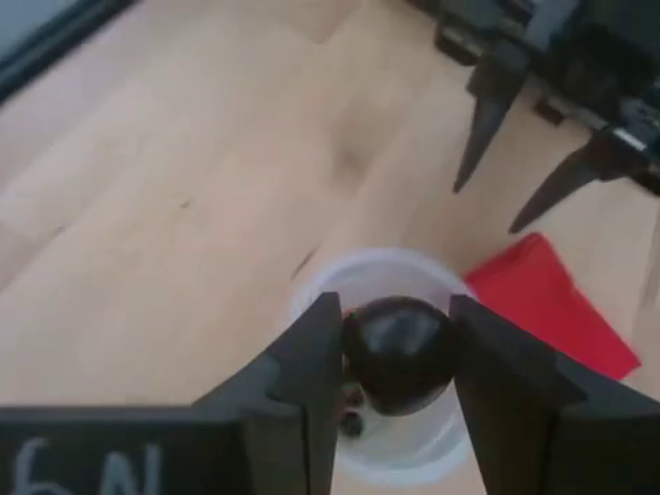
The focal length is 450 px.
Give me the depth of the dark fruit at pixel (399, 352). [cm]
9.4 cm
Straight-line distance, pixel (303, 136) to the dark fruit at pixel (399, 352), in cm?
28.3 cm
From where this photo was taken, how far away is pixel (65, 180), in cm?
29.8 cm
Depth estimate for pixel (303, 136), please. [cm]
35.2 cm
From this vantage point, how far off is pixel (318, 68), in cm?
38.4 cm
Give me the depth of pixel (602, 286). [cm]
35.6 cm
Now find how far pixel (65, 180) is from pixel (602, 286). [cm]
41.0 cm
